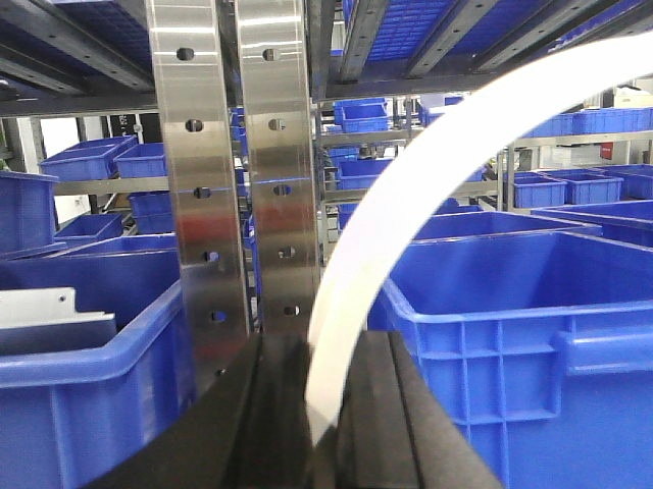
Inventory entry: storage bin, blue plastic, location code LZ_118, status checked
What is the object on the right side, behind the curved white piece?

It is a large blue plastic bin.

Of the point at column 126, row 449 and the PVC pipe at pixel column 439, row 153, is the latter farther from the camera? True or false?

false

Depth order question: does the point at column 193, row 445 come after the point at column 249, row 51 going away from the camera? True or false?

false

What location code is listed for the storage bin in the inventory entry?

LZ_118

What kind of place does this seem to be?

A storage area with metal racks

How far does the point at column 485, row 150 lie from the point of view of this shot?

93 mm

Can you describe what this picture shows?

A curved white tube-like piece rises from a dark gripper at the bottom, in front of metal uprights and many blue plastic bins on racks.

